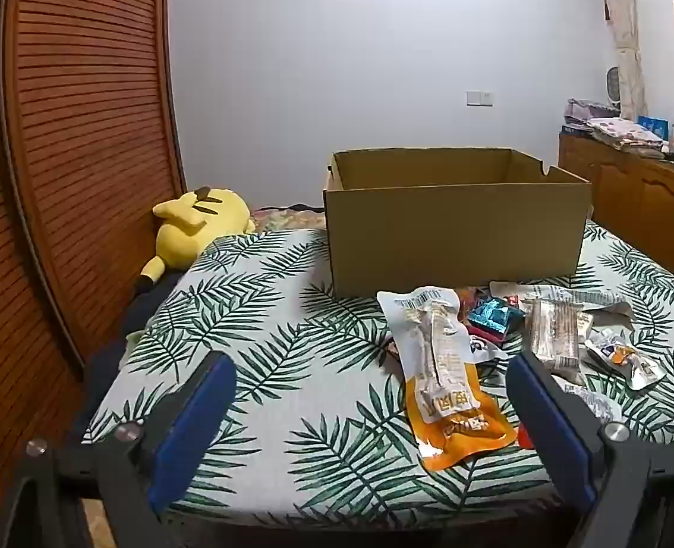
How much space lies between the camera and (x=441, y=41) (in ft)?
5.79

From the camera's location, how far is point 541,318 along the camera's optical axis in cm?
28.6

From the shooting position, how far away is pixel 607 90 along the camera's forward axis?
1769 mm

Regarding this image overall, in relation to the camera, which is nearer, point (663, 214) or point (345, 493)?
point (345, 493)

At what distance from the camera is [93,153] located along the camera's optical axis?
72.3 centimetres

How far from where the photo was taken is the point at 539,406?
8.2cm

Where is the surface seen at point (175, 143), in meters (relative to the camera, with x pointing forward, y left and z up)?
(1.160, 0.588, 0.455)

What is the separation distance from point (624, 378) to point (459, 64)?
2132 millimetres

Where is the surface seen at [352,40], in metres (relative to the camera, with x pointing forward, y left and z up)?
(1.785, -0.059, 1.327)

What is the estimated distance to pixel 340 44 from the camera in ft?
5.90

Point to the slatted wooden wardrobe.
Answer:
(49, 127)

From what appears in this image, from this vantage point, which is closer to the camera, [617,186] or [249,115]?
[617,186]

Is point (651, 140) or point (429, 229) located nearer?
point (429, 229)

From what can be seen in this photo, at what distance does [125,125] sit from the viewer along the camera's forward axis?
2.810 ft

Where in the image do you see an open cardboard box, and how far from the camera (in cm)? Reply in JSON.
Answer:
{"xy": [456, 222], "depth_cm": 36.0}

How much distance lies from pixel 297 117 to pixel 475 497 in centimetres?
213.2

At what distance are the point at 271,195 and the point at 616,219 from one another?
204.6 centimetres

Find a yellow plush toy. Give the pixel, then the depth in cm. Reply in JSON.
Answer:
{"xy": [194, 228], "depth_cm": 98.8}

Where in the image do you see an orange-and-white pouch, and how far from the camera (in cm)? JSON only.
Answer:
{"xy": [444, 377], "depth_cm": 24.7}

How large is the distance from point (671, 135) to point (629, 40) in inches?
24.90

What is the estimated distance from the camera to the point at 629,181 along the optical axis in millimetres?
1356
